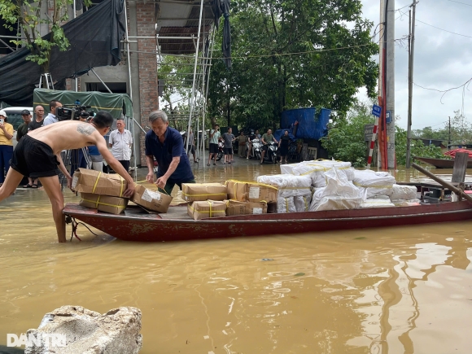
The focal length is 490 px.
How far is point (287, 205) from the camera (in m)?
6.602
